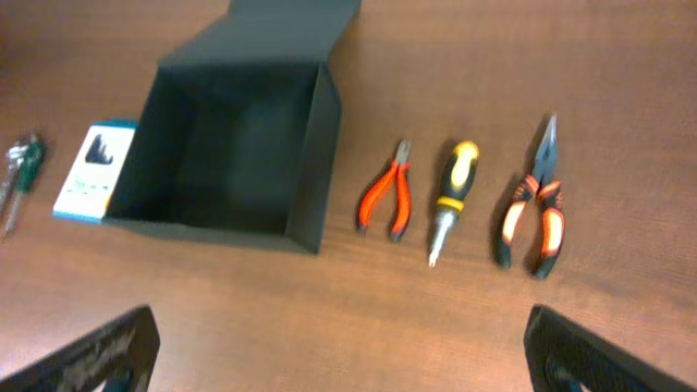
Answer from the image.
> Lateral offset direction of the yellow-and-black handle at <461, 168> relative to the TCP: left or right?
Right, no doubt.
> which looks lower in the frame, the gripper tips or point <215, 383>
In the frame, point <215, 383> appears lower than the gripper tips.
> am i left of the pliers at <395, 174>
Yes
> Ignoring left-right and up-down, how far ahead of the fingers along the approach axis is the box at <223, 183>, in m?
Around 0.32 m to go.
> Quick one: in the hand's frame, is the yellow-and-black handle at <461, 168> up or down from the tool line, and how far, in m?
It's 0.05 m down.
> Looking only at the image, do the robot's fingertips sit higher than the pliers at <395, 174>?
No.
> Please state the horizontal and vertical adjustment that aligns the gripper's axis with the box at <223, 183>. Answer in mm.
In the gripper's own frame, pointing the fingers straight at the box at <223, 183> calls for a shift of 147 mm to the left and 91 mm down.
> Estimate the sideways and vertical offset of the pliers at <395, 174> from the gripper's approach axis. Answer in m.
You'd move 0.05 m to the right and 0.07 m down.
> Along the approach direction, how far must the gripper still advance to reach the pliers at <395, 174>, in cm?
28 cm from the fingertips.
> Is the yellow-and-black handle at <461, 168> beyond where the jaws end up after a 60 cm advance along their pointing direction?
No
